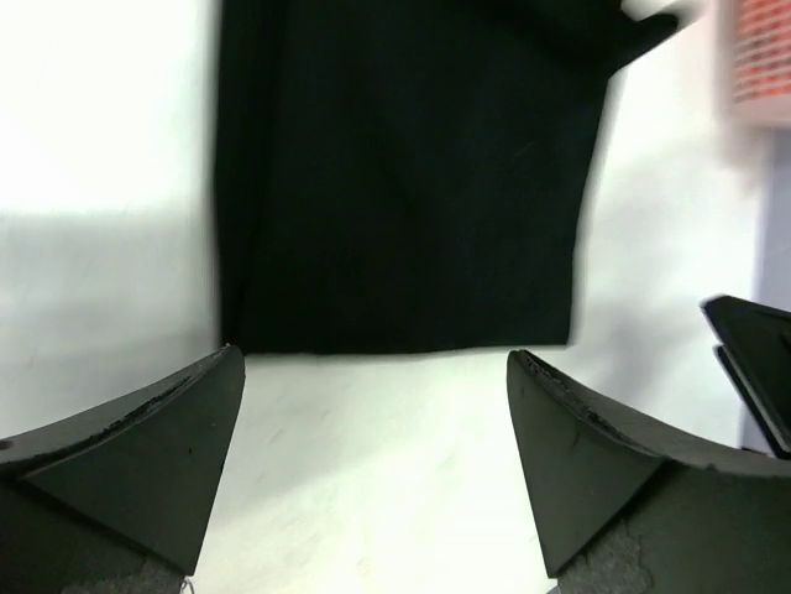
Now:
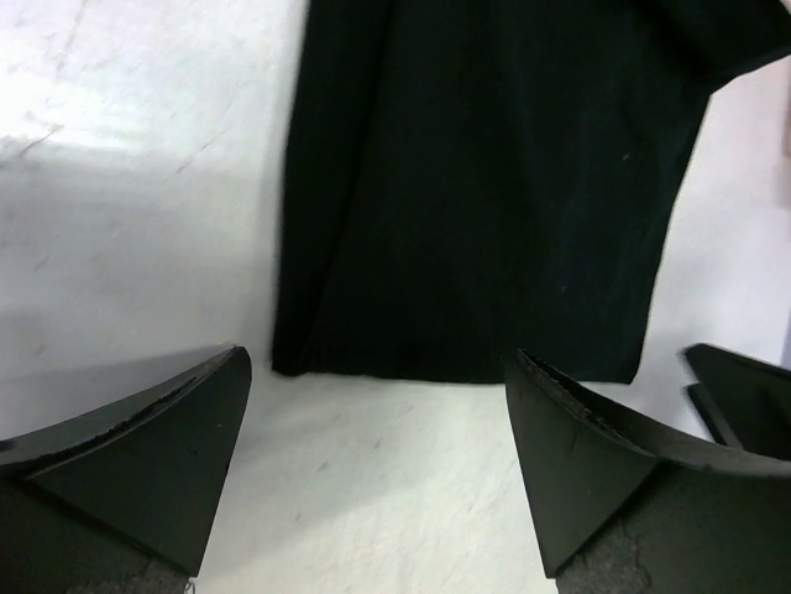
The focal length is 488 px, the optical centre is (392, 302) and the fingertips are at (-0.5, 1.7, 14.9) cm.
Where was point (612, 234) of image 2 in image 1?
[521, 216]
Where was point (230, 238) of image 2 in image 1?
[173, 258]
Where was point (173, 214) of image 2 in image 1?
[124, 243]
